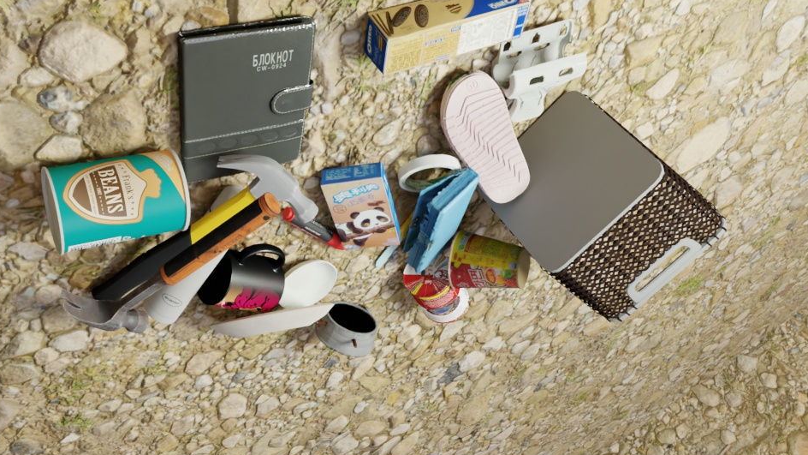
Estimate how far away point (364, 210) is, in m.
1.111
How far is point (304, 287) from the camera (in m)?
1.217
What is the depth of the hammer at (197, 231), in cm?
100.3
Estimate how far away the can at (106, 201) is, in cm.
89.9
